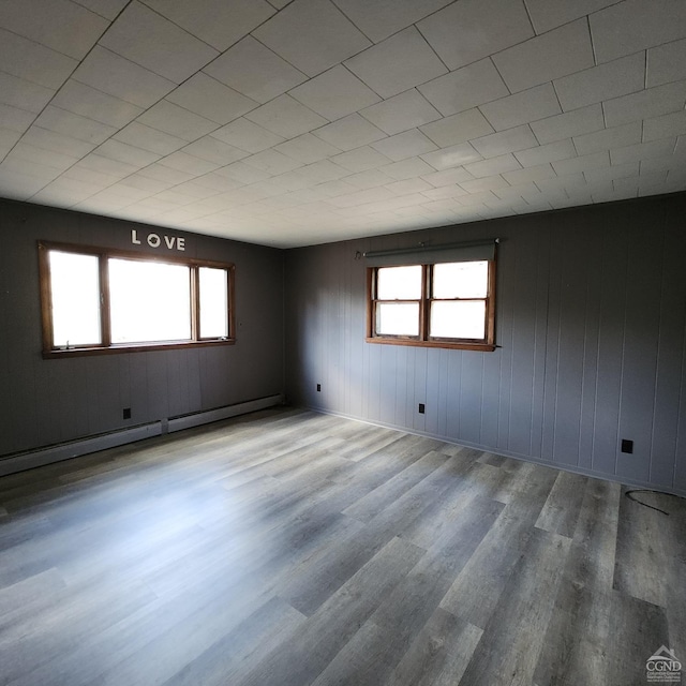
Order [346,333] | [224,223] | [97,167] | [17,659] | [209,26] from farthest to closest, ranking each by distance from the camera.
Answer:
[346,333]
[224,223]
[97,167]
[17,659]
[209,26]

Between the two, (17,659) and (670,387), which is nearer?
(17,659)

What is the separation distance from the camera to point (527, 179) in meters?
2.79

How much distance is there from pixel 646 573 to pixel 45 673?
10.1 feet

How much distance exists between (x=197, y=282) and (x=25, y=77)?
3394mm

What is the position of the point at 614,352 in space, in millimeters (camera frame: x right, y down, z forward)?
(2494, 84, 3371)

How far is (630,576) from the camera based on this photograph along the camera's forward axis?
2.14 m

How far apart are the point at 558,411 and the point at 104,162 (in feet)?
14.4

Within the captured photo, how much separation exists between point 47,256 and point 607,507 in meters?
5.53

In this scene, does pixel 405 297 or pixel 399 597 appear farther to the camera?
pixel 405 297

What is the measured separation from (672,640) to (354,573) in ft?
5.02

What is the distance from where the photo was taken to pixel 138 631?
1731 mm

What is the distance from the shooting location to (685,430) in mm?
3088

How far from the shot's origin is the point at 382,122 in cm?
196

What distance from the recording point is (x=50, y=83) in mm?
1629

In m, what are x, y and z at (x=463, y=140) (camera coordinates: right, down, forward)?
(0.71, -1.19, 2.16)

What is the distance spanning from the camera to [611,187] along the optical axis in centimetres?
294

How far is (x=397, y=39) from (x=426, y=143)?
2.94 feet

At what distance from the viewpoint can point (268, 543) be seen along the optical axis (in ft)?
7.88

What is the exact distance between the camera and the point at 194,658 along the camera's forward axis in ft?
5.24

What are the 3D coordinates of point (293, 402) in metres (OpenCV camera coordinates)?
(-0.83, 1.00, 6.14)

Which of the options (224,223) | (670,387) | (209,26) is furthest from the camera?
(224,223)

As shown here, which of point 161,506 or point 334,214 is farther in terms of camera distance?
point 334,214
